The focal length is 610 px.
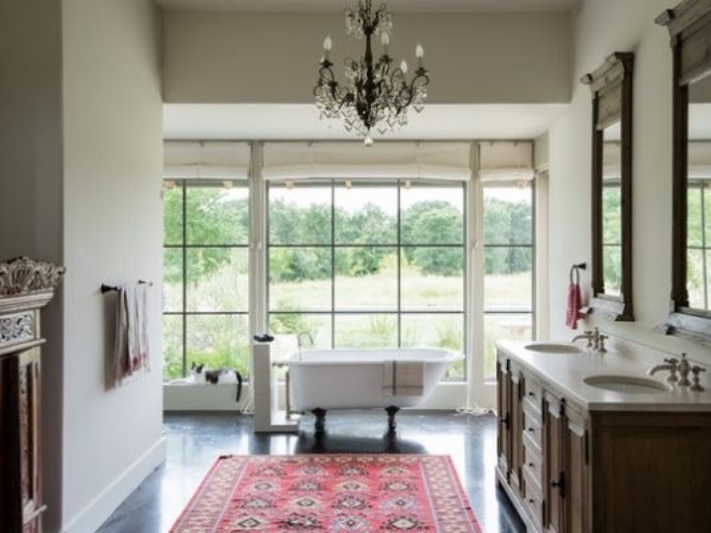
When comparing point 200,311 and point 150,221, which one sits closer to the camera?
point 150,221

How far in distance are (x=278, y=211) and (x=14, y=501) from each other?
4.09 metres

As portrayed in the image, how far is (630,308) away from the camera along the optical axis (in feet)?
11.2

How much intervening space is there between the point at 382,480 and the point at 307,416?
1.76 metres

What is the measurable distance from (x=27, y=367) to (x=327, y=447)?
9.16ft

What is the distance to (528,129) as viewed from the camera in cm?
555

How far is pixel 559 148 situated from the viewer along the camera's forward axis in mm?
4795

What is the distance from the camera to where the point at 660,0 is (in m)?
3.09

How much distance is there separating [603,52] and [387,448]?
3.30 m

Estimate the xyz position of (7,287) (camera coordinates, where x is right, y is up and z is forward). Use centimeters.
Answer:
(-133, -8, 235)

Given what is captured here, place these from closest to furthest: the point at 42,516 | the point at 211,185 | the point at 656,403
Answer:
the point at 656,403 < the point at 42,516 < the point at 211,185

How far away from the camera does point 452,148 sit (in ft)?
19.8

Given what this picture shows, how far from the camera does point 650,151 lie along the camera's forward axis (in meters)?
3.20

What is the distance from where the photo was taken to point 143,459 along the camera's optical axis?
13.9 ft

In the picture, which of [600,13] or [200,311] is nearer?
[600,13]

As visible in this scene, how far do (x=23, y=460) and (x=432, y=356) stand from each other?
12.8 feet

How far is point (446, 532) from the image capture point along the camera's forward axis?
10.9ft

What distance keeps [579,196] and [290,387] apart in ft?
10.0

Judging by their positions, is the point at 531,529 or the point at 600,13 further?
the point at 600,13

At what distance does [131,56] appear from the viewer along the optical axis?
400 cm

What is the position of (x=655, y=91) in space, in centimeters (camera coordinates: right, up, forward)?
(157, 92, 314)

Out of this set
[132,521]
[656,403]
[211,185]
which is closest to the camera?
[656,403]

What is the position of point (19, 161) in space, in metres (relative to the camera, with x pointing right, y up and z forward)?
(-1.70, 0.53, 3.10)
